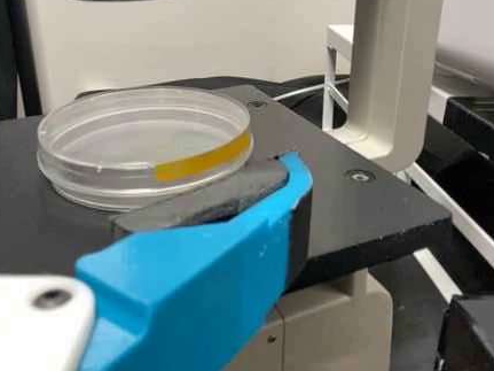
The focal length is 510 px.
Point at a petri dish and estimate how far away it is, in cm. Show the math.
Location: (122, 149)
Endpoints: (37, 163), (248, 131)
Size in the image = sqrt((248 - 37)^2 + (163 - 131)^2) = 213 px
Real size: about 8.4 cm
Depth = focal length * real size / size in the image = 510 * 8.4 / 213 = 20.1 cm
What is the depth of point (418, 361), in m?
0.355
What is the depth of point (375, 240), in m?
0.172
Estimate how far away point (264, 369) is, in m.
0.220
